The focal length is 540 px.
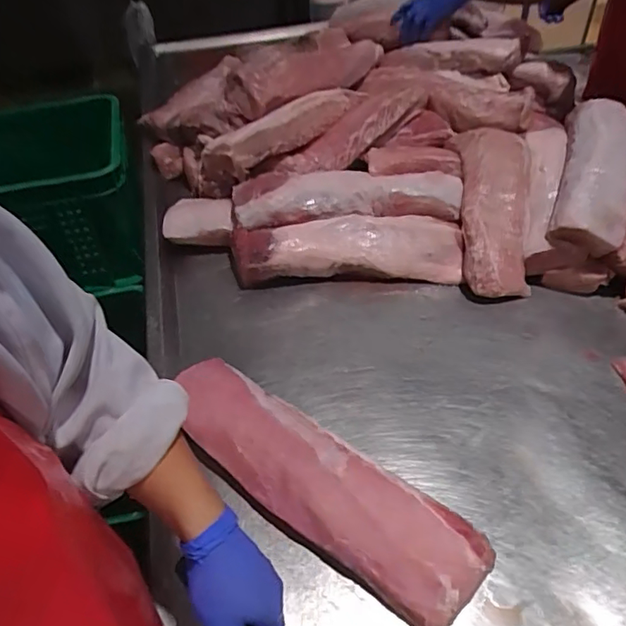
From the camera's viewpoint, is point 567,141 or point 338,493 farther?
point 567,141

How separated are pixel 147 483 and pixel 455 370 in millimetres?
519

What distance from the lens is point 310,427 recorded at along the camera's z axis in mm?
701

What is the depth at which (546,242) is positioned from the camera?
931 millimetres

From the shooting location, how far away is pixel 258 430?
2.218ft

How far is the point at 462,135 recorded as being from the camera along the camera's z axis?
1.089 metres

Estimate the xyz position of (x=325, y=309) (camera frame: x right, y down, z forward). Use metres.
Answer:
(0.021, -0.007, 0.958)

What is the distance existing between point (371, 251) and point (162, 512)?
0.634 m

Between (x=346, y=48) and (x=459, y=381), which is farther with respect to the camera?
(x=346, y=48)

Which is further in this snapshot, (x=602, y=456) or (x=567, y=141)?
(x=567, y=141)

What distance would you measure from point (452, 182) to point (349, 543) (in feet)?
2.326

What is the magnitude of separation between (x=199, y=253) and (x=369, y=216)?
33.9 centimetres

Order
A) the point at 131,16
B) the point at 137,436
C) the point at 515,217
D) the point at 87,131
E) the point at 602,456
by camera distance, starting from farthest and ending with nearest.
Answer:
the point at 131,16, the point at 87,131, the point at 515,217, the point at 602,456, the point at 137,436

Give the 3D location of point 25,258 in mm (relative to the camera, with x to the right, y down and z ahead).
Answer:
(-212, -40, 390)

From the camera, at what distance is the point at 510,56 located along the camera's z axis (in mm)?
1200

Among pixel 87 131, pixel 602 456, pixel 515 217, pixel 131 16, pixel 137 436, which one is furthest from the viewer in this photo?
pixel 131 16

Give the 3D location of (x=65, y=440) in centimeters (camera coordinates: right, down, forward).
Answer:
(-20.5, 10.5, 43.7)

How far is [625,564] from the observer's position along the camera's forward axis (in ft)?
1.988

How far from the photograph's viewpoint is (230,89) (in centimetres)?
111.6

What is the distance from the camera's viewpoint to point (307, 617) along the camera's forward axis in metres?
0.581

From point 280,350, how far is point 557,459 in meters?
0.422

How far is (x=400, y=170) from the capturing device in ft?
3.508

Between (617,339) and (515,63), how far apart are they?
697 millimetres
